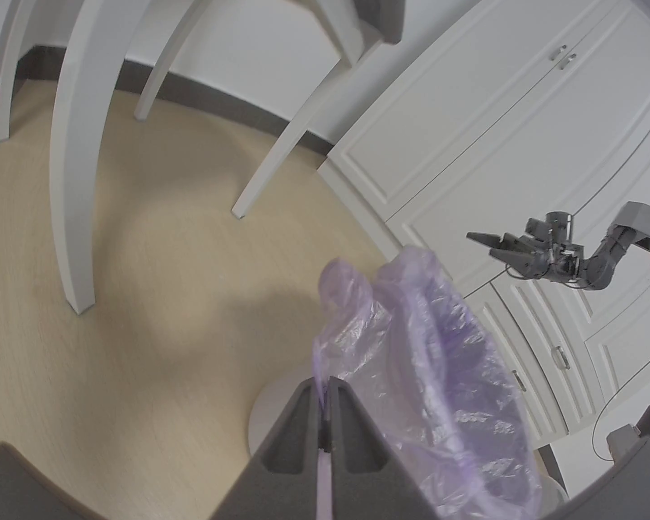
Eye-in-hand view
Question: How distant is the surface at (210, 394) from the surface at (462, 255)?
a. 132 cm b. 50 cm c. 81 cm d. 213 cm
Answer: c

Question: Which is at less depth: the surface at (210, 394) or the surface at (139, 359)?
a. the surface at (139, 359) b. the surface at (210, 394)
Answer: a

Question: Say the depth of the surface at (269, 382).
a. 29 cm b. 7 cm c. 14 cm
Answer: a

